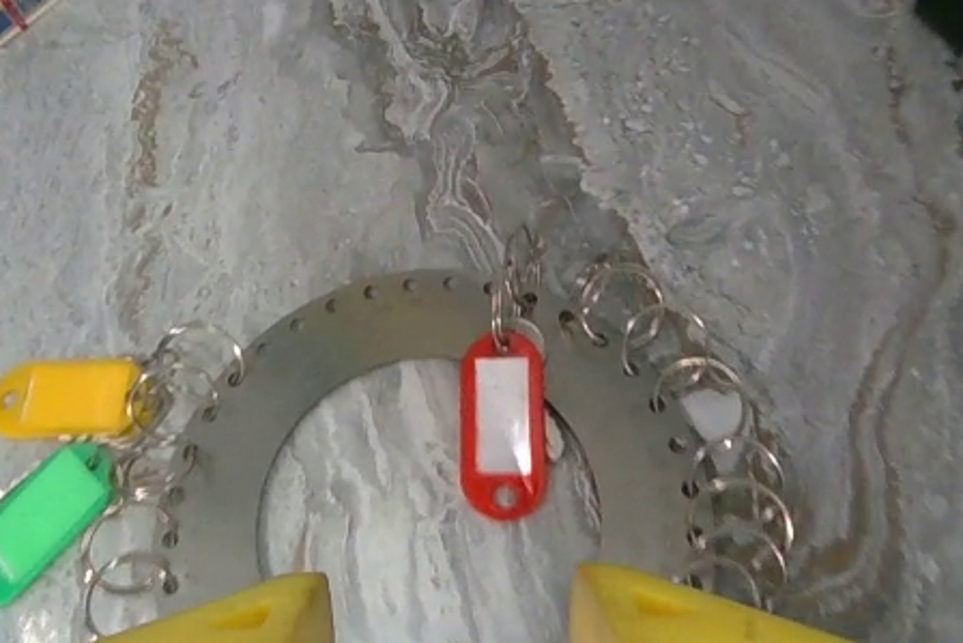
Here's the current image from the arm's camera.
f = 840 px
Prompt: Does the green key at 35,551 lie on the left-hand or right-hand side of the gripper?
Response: Left

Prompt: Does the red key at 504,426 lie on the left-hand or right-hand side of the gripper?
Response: Right

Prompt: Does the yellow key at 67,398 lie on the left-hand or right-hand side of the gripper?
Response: Left

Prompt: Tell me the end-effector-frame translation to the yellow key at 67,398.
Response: 10.3 cm to the left, 5.2 cm down, 12.6 cm forward

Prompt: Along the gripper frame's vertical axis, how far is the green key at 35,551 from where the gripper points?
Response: 7.9 cm down

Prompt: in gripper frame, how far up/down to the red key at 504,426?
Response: 5.2 cm down

